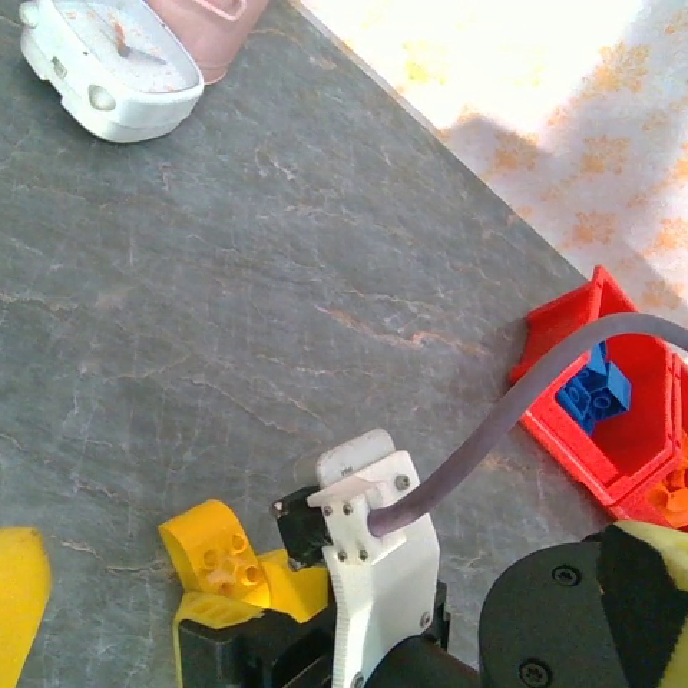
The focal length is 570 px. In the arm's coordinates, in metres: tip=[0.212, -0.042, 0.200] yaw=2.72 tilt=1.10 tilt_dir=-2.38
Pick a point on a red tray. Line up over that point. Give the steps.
Red tray: at (572, 435)
Going straight down, the gripper lands at: (42, 618)
Gap right in the image ≈ 0.360 m
Gap up in the image ≈ 0.145 m
Image right, in the arm's axes = (cos(yaw), sin(yaw)) = (cos(2.72), sin(2.72)) = (-0.912, 0.409)
Image up, in the arm's axes = (-sin(yaw), cos(yaw)) = (-0.409, -0.912)
Move = gap right * image right + gap up * image up = 0.360 * (-0.912, 0.409) + 0.145 * (-0.409, -0.912) = (-0.388, 0.015) m
New position = tip + move = (0.212, -0.042) + (-0.388, 0.015) = (-0.176, -0.027) m
Length of the move = sqrt((-0.388)^2 + 0.015^2) = 0.388 m
Lined up to begin with (within 0.02 m)? 0.388 >= 0.02, so no
